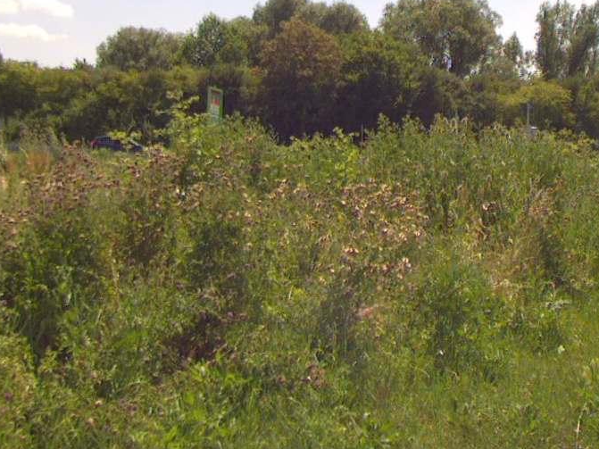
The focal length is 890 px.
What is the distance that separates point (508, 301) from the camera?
656cm

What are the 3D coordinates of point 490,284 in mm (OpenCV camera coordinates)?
(1389, 416, 6440)

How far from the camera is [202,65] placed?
68970 mm

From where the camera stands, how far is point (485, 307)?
649cm

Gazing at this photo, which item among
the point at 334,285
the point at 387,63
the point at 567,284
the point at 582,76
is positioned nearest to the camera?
the point at 334,285

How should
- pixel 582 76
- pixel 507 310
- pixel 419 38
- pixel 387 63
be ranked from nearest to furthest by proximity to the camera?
pixel 507 310 → pixel 387 63 → pixel 582 76 → pixel 419 38

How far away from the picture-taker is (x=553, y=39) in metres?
75.8

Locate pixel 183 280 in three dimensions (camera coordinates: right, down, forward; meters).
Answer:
(-0.68, 0.32, 5.28)

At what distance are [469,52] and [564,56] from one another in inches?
314

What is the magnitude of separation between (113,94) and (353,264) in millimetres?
64398

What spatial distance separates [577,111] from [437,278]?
208ft

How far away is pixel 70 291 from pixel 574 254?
16.4 ft

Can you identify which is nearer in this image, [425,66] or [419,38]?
[425,66]

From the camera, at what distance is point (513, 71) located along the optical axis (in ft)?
223

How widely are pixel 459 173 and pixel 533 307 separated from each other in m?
2.76

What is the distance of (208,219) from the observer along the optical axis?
533 centimetres

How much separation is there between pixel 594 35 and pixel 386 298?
235ft

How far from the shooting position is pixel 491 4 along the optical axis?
77032mm

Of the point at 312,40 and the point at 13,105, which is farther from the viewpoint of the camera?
the point at 13,105

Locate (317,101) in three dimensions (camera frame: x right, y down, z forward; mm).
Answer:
(1294, -8218, 61092)

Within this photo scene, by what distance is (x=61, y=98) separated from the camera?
6872cm

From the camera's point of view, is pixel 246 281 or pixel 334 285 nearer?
pixel 334 285

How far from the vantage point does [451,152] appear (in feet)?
36.1
